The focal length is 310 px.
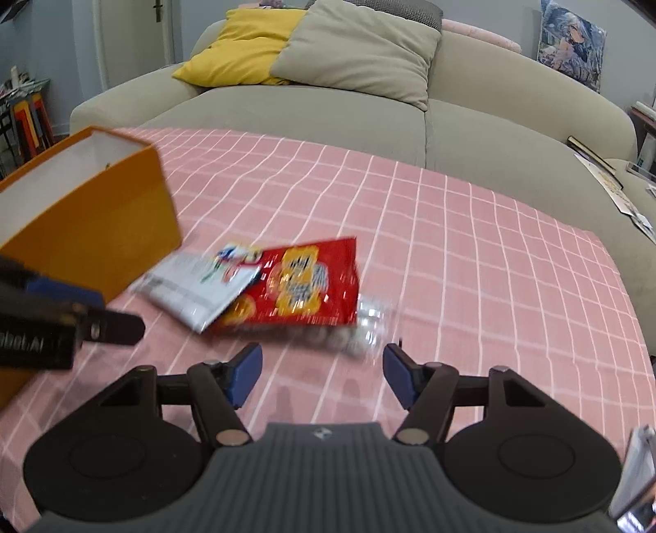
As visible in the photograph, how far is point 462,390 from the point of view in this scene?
0.271 feet

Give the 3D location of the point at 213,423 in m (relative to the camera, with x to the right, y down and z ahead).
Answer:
(-0.025, 0.033, 0.060)

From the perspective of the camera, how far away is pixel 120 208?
0.700ft

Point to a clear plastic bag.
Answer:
(368,319)

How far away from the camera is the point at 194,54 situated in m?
0.961

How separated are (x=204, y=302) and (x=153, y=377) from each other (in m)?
0.127

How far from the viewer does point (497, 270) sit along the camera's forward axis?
0.294m

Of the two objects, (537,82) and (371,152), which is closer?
(371,152)

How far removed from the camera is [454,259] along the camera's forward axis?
11.86 inches

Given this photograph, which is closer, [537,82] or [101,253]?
[101,253]

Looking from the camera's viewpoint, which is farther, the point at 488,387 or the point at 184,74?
the point at 184,74

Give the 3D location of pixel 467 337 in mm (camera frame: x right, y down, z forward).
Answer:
(120, 51, 237)

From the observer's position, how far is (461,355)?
22.5 centimetres

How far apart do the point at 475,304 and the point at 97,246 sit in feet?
1.115

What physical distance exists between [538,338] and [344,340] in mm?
188

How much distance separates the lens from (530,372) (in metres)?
0.212

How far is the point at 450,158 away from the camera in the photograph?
0.494 m

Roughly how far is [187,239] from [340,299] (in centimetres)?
19.3
